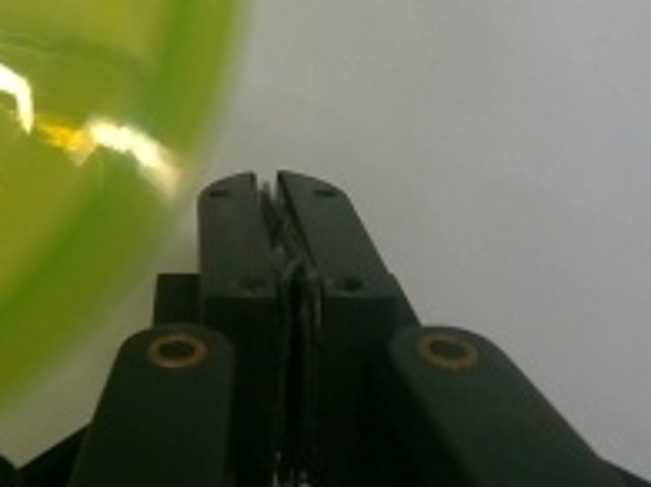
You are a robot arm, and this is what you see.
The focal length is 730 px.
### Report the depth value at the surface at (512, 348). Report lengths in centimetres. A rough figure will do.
The depth is 13 cm.

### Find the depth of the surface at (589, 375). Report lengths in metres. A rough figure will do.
0.12 m.

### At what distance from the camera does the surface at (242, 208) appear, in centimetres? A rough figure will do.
Close to 9 cm.

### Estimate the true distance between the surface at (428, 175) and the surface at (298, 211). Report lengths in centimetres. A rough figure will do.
My estimate is 5 cm.

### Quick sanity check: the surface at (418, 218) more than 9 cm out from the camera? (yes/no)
Yes

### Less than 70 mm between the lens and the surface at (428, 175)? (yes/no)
No

